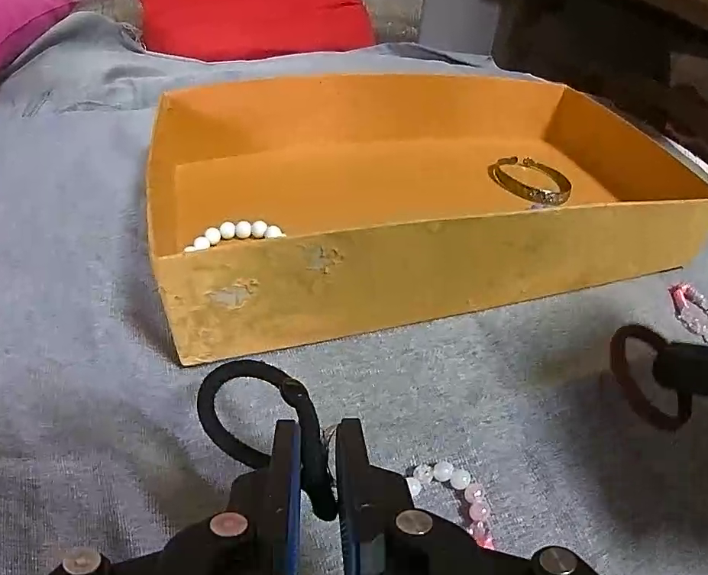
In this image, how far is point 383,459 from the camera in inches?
6.72

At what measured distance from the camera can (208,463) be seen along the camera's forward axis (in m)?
0.165

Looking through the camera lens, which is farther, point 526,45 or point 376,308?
point 526,45

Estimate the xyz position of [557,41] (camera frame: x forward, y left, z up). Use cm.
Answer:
(93.6, -49.5, 58.8)

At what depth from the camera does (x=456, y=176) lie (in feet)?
1.110

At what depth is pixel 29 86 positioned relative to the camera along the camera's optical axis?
397 mm

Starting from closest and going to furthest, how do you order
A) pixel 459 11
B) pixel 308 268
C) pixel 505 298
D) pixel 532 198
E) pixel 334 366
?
1. pixel 308 268
2. pixel 334 366
3. pixel 505 298
4. pixel 532 198
5. pixel 459 11

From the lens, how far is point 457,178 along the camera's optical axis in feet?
1.102

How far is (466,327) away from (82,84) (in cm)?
46.9

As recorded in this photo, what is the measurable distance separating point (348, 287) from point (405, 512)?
0.125m

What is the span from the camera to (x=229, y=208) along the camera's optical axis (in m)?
0.286

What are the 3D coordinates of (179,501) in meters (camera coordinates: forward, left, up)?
(0.151, 0.063, -0.079)

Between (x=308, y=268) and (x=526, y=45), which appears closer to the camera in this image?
(x=308, y=268)

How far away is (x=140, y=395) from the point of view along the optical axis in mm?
184

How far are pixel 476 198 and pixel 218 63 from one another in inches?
18.67

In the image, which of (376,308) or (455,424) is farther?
(376,308)

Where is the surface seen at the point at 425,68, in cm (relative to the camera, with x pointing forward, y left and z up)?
(60.4, -10.4, 30.7)

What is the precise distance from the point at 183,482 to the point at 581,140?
416 millimetres

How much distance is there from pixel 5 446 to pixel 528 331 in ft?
0.835

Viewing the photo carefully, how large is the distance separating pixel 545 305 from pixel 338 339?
0.118 metres

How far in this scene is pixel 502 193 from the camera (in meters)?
0.322

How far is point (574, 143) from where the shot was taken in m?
0.395

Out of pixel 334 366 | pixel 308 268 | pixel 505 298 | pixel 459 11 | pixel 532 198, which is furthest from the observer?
pixel 459 11
